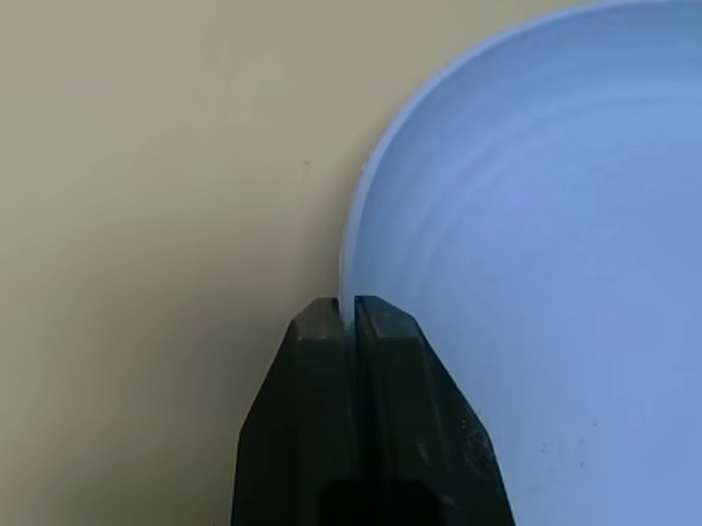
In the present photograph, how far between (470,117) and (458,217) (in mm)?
22

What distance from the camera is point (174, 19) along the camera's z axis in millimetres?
180

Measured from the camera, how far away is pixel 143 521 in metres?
0.132

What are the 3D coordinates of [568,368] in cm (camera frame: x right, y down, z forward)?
(4.3, 2.1, 13.7)

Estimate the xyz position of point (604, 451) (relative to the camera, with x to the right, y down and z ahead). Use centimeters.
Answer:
(4.9, 3.6, 13.2)

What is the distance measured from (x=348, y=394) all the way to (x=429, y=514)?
0.070 ft

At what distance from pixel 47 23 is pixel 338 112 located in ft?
0.271

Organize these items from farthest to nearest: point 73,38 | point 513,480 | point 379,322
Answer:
point 73,38, point 513,480, point 379,322

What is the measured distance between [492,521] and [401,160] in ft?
0.274

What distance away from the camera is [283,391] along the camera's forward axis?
0.094m

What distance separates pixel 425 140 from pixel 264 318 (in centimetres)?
5.2

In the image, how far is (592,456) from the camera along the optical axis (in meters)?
0.132

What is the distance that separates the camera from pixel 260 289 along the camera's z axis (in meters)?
0.153

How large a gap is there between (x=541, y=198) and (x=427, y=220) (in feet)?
0.085

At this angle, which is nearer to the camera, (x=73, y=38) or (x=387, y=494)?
(x=387, y=494)

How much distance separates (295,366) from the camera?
9.5 cm

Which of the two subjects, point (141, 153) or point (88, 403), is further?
point (141, 153)

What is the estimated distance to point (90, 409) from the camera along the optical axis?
0.457 ft

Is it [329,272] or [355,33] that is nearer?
[329,272]

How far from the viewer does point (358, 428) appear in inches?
3.34

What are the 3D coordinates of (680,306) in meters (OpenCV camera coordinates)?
(0.067, 0.009, 0.143)

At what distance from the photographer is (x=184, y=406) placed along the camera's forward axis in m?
0.142

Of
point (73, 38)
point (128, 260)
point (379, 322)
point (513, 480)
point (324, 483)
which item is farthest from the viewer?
point (73, 38)
